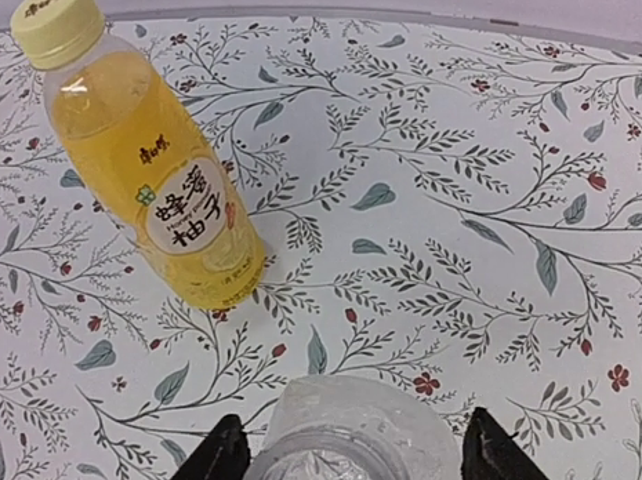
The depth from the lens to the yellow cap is 120 mm.
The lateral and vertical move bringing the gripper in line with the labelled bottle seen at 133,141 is 82 mm left and 35 mm up.
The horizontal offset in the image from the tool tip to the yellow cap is 91 mm left.
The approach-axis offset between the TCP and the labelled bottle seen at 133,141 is 95 mm.
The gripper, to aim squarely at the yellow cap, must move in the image up.
